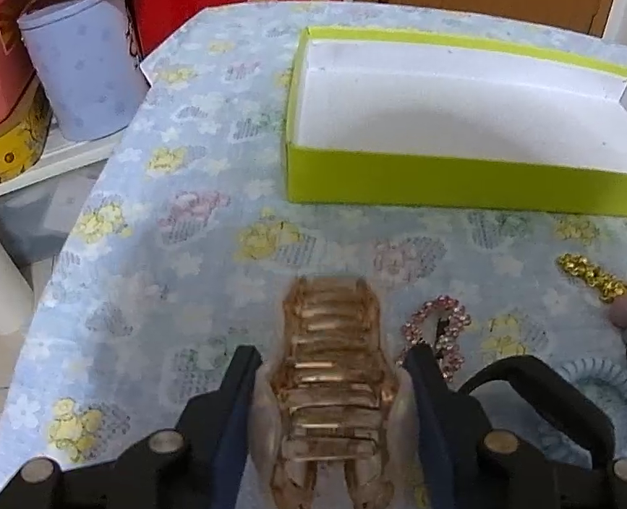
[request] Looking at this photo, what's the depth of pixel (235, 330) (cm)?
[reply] 17.1 centimeters
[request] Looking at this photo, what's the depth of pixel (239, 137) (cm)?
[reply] 25.3 centimeters
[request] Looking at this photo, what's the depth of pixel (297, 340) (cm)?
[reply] 10.7 centimeters
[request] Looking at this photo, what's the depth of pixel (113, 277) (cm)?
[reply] 18.7 centimeters
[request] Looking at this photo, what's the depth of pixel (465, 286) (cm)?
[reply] 18.4 centimeters
